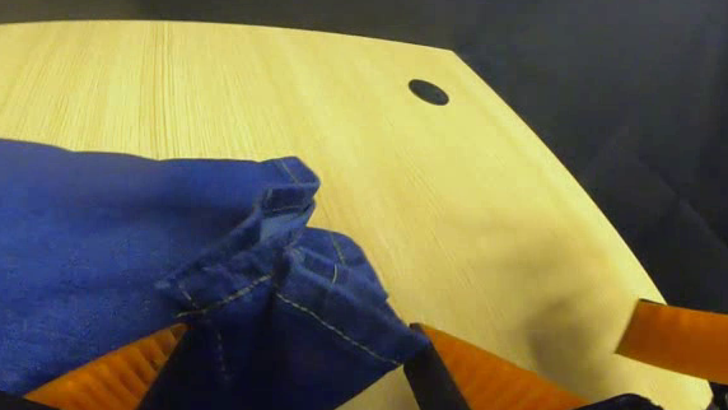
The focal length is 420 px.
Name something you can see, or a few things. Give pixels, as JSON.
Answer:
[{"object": "wooden table", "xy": [518, 194]}]

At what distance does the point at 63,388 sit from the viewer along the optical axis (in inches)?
3.12

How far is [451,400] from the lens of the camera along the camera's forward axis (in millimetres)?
101

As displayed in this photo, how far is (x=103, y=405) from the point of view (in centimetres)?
7.9

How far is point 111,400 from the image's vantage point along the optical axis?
8.3cm

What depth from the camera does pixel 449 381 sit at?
11.0 centimetres

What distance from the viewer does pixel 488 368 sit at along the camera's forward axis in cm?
11.6

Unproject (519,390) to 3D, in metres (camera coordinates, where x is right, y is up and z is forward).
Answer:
(0.046, -0.061, 0.101)

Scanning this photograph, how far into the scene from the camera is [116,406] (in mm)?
80

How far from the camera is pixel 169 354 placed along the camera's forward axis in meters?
0.117
